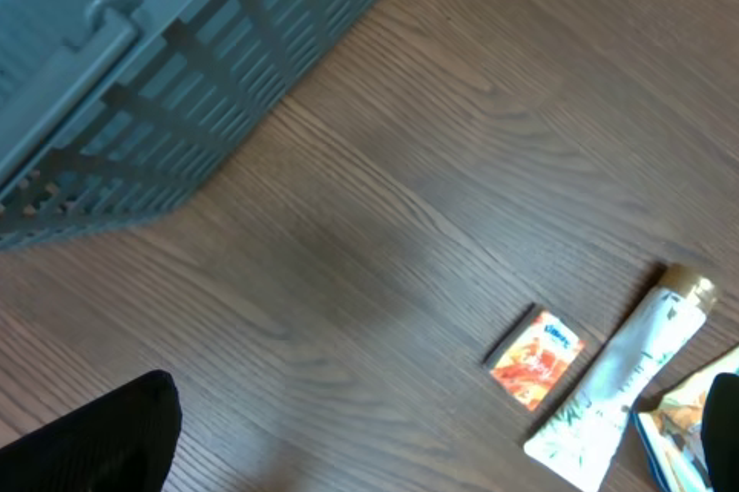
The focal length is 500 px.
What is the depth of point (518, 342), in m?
0.424
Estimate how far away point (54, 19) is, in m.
0.394
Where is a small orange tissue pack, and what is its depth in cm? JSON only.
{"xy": [532, 356], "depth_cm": 42.3}
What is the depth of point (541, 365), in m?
0.423
